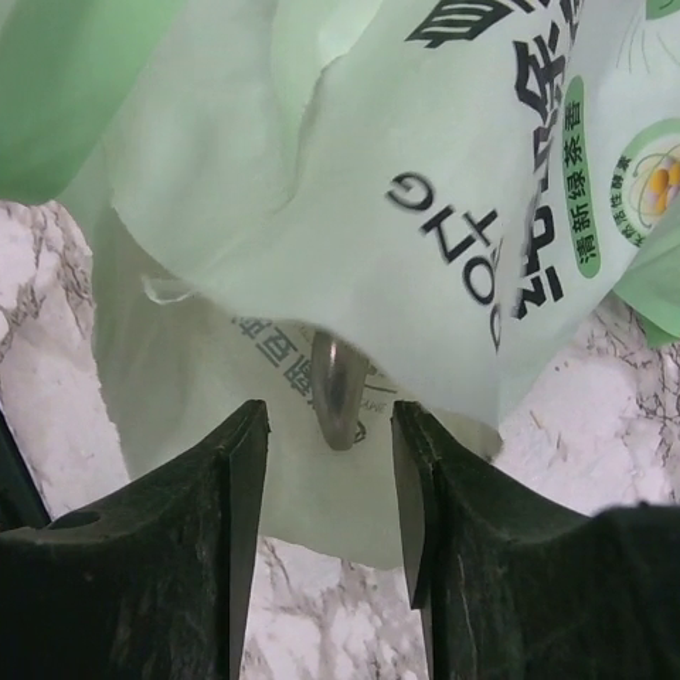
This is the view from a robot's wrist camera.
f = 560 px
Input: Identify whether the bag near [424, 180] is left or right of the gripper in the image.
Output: right
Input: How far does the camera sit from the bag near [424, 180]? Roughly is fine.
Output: 92 millimetres
